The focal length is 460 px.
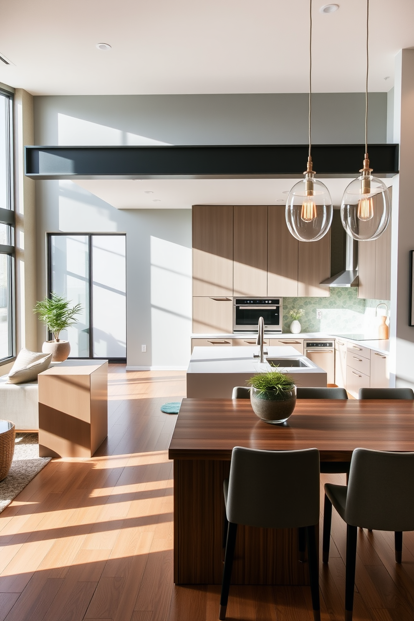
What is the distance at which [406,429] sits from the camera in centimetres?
227

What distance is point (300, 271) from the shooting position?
7082 mm

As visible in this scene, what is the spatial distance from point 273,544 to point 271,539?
0.03 meters

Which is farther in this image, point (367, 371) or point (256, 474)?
point (367, 371)

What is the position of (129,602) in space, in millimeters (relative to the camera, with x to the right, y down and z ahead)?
(-366, 1382, 2156)

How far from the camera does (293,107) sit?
504 cm

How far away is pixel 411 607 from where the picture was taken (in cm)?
211

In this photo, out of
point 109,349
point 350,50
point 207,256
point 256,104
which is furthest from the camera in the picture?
point 109,349

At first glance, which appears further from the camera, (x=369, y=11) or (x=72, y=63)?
(x=72, y=63)

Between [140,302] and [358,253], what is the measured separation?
3599mm

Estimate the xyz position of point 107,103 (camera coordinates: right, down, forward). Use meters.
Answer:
(-1.11, -2.31, 5.09)

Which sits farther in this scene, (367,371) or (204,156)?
(367,371)

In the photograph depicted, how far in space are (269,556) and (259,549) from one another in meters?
0.06

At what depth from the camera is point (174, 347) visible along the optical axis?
25.7ft

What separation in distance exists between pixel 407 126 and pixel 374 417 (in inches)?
124

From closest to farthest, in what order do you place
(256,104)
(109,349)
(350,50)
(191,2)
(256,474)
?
(256,474)
(191,2)
(350,50)
(256,104)
(109,349)

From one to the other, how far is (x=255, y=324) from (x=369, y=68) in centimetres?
382

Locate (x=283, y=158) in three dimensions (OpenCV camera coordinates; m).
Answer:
(0.78, -1.53, 4.59)

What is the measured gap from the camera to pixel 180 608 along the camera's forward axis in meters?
2.12

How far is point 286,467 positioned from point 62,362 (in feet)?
11.5

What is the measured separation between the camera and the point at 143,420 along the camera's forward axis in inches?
200

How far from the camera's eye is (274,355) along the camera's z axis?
457cm

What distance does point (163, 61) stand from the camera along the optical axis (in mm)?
4461
